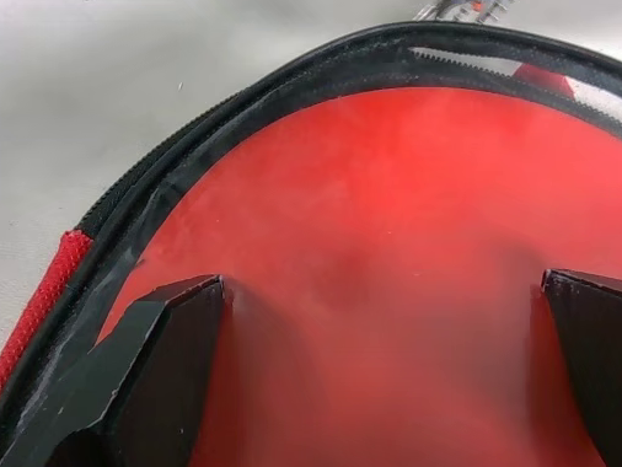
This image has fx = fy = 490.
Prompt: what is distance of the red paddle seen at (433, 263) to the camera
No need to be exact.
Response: 11 centimetres

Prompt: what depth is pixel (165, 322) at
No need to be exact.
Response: 7 centimetres

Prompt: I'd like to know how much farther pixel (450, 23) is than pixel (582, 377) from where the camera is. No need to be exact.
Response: 5 centimetres

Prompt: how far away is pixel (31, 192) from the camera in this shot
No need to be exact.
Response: 13 centimetres

